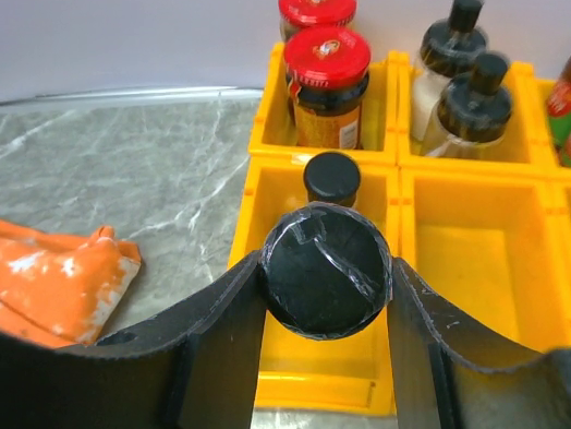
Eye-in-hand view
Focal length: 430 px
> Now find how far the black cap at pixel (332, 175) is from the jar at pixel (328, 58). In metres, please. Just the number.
0.09
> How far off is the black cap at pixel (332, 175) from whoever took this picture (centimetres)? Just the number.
30
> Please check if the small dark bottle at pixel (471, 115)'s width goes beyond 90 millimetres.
No
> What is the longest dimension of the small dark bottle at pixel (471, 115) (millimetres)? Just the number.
83
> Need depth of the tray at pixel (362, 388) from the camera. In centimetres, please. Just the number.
29
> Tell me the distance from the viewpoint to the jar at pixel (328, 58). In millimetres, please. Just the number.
312
